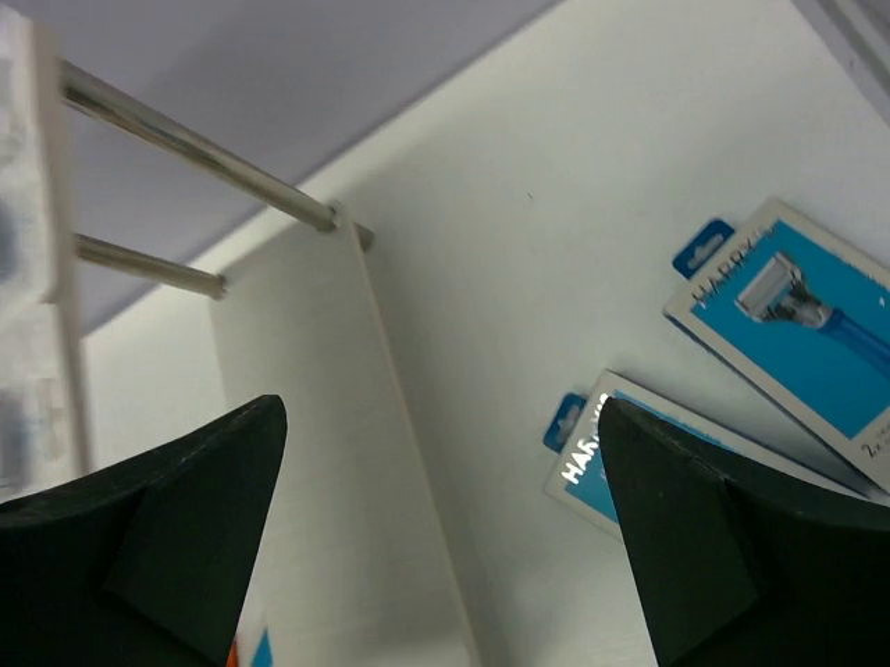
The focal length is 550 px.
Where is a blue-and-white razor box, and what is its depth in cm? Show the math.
Position in the image: (789, 305)
Edges: (774, 401), (882, 267)
Span in pixels = √((882 - 774)² + (401 - 267)²) = 172 px
Actual span ≈ 11.2 cm
Distance from the camera = focal length · actual span / span in pixels = 550 · 11.2 / 172 = 35.8 cm
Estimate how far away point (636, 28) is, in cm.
49.8
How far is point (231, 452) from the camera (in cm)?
11.3
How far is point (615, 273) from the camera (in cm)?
47.2
